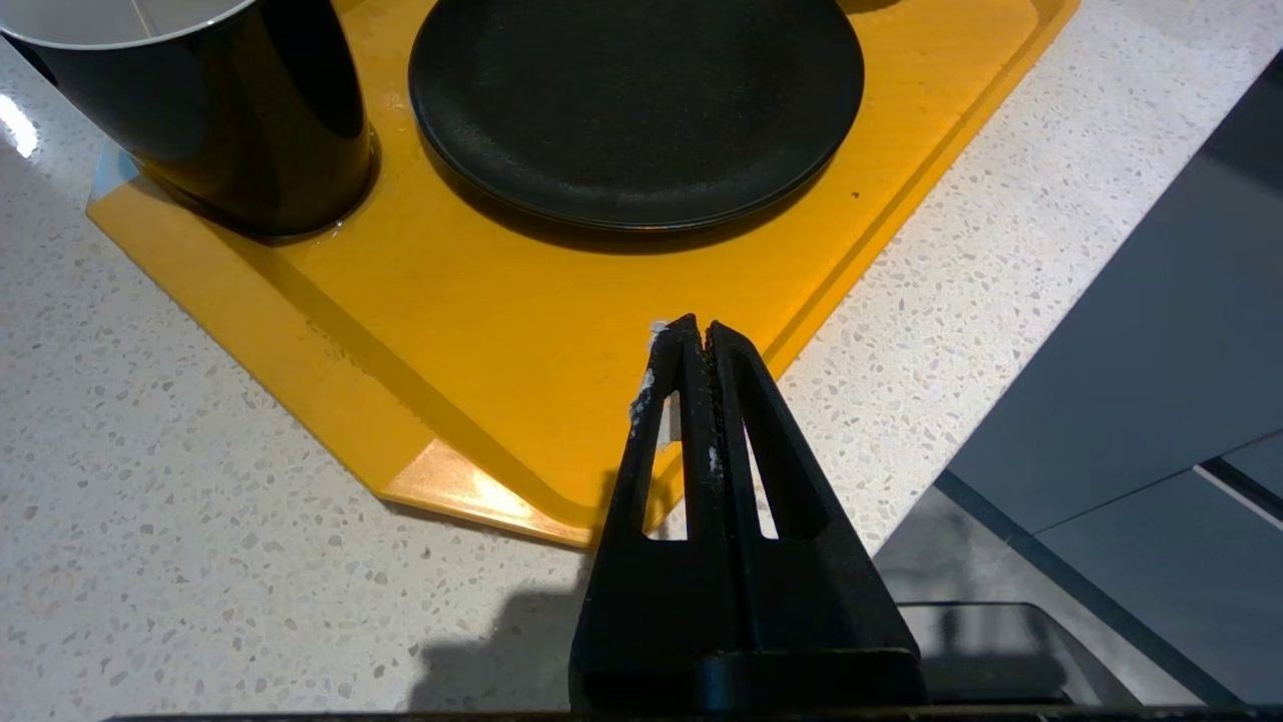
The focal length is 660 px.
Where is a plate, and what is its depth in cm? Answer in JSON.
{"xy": [635, 99], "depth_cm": 29.9}
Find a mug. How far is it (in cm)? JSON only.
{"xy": [221, 110], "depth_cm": 20.7}
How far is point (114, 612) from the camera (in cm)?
20.7
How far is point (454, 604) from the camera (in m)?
0.210
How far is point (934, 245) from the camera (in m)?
0.277
